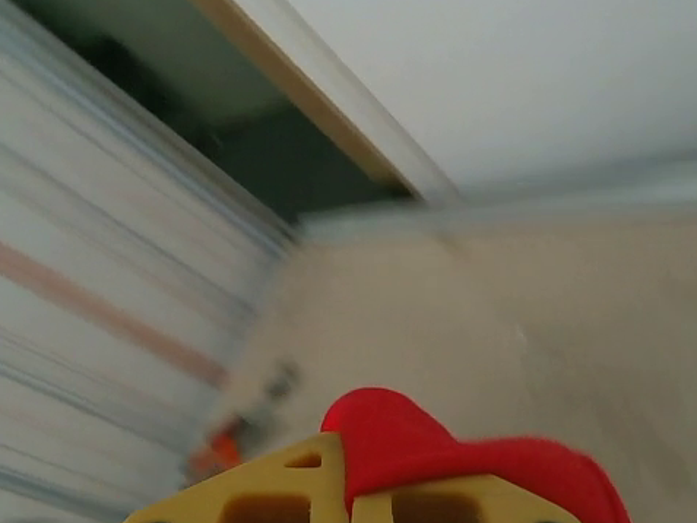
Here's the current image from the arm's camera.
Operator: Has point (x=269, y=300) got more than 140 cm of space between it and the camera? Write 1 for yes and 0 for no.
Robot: 0
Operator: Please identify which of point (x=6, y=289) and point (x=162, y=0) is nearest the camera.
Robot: point (x=6, y=289)
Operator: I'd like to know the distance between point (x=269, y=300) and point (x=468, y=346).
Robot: My estimate is 38.5 cm.
